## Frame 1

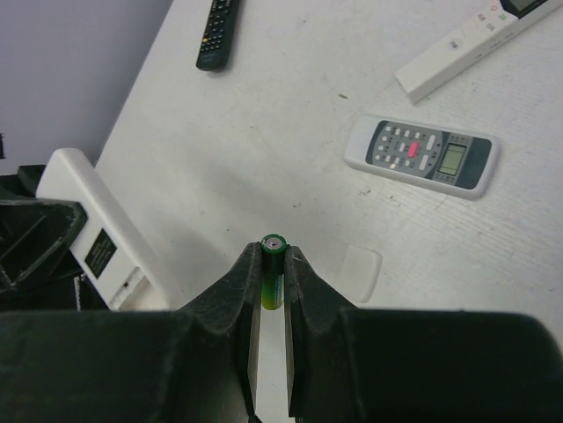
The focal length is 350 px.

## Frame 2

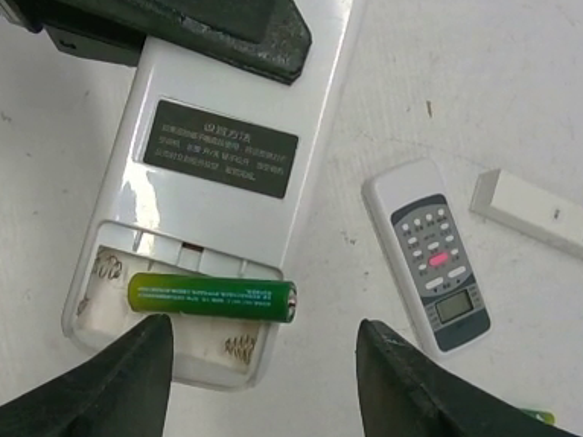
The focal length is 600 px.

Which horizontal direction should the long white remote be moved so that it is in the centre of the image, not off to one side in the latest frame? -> left
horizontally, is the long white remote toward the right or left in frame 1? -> right
